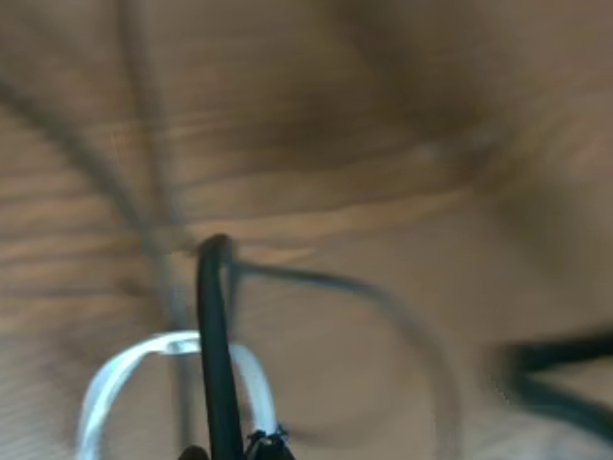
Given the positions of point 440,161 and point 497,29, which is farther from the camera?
point 497,29

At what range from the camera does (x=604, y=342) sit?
0.689ft

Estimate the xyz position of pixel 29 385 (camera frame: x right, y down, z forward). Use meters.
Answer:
(-0.125, 0.070, 0.261)

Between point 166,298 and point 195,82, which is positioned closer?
point 166,298

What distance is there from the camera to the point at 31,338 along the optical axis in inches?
10.38

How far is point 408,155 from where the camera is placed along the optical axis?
41.6 centimetres

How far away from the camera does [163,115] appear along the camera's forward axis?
1.038 ft

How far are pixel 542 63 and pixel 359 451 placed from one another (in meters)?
0.339

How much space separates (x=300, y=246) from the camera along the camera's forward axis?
0.357m

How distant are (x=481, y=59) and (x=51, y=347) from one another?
1.193 feet

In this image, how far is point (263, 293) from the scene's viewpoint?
339 millimetres

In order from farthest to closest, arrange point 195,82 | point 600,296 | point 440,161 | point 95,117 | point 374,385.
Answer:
point 600,296
point 440,161
point 374,385
point 195,82
point 95,117

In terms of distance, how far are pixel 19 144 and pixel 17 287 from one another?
66 mm

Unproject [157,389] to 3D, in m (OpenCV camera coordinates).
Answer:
(-0.075, 0.080, 0.296)

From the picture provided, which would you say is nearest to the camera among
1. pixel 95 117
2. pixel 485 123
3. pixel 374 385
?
pixel 95 117

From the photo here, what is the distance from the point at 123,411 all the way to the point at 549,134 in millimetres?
392

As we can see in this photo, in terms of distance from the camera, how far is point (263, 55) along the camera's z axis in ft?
1.175

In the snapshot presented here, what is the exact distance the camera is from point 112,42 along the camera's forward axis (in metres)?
0.305

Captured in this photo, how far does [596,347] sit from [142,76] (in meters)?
0.238

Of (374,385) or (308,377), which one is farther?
(374,385)

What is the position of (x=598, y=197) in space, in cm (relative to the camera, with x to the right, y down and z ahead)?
(24.0, -2.6, 53.8)

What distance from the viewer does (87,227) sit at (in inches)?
11.26

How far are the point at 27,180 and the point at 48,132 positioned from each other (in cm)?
2.5
